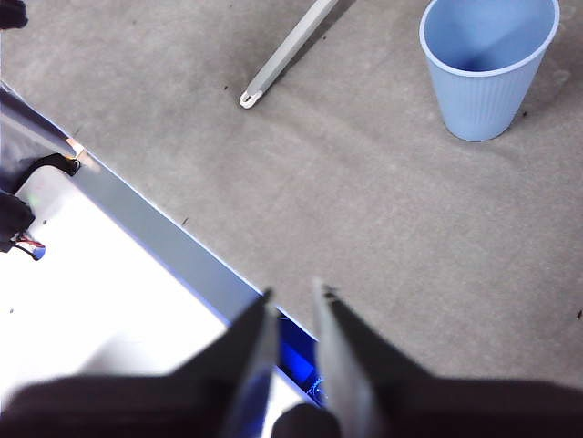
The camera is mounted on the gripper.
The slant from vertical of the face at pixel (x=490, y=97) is 7°.
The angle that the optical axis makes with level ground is 62°.
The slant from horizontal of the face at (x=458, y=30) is 87°.
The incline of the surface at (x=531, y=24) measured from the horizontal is 78°.
